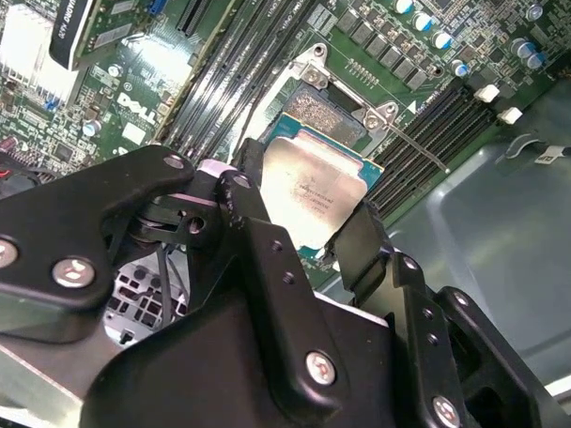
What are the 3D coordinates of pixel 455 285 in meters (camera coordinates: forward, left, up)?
(0.201, -0.092, -0.039)

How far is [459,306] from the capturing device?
10.9 centimetres

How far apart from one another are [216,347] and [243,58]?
19.1 cm

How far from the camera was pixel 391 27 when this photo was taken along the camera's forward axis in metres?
0.203

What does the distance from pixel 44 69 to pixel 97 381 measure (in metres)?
0.234

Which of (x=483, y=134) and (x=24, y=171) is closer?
(x=483, y=134)

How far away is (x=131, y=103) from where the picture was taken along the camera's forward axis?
0.239 meters

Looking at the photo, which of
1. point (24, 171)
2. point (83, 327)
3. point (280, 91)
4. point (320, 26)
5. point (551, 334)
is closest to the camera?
point (83, 327)

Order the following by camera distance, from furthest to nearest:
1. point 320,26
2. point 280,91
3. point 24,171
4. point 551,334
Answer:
point 24,171 > point 280,91 > point 320,26 > point 551,334

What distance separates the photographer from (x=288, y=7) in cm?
19.7

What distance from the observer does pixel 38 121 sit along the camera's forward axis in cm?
25.0

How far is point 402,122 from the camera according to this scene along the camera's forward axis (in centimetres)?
23.3

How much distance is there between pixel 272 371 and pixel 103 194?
50 mm

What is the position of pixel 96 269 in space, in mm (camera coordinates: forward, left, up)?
(62, 32, -9)

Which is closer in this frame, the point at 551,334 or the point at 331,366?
the point at 331,366

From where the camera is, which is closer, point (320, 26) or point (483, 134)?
point (320, 26)

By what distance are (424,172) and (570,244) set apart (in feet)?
0.334

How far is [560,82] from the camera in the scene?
0.212 m

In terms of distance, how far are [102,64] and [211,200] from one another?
172mm

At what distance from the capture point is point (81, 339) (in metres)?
0.060

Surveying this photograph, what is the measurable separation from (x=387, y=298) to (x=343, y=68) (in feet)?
0.513

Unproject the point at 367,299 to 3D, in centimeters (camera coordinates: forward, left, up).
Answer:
(11.7, -2.6, -2.7)

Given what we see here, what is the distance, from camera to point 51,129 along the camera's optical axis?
0.254 m
